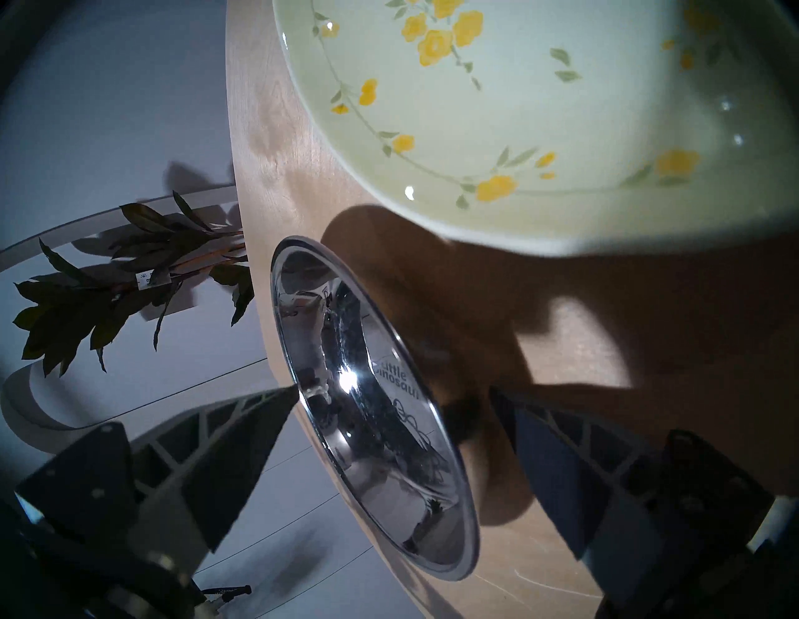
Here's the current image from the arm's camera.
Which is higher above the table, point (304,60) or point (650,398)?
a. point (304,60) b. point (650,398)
a
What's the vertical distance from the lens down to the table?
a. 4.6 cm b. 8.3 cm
b
